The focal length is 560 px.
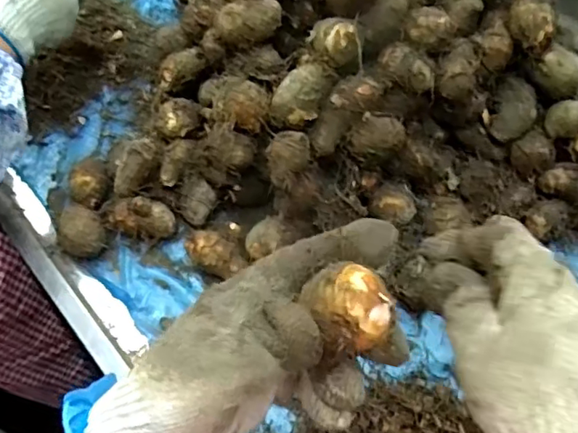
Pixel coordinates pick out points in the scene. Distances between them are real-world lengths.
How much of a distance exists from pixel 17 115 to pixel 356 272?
0.41 meters

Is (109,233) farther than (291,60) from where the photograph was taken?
Yes

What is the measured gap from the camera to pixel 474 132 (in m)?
0.54

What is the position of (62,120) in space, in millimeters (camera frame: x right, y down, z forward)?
(-269, -114, 671)

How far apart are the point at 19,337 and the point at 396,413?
1.483 feet

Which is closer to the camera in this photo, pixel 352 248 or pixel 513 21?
pixel 352 248

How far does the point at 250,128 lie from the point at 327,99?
73 mm

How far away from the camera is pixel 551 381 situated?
0.25 metres

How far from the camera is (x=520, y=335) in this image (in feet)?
0.86

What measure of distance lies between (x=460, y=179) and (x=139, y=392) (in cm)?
39.7

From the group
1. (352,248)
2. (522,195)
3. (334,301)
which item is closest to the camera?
(334,301)

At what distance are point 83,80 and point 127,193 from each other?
0.725 feet

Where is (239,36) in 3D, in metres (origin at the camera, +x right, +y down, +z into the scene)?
(-0.043, -0.156, 0.491)

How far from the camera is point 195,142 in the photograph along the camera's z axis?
57.6cm

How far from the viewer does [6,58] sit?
514 mm

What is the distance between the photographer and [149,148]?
544 mm

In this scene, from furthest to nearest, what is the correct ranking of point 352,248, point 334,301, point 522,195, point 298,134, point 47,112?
1. point 47,112
2. point 522,195
3. point 298,134
4. point 352,248
5. point 334,301

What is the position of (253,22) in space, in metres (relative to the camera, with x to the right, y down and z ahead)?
(-0.031, -0.167, 0.484)

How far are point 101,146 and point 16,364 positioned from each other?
0.958 feet

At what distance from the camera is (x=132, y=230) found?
0.57 metres

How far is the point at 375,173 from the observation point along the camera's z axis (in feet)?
1.76

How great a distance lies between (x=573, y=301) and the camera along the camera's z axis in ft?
0.87

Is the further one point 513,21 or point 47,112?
point 47,112
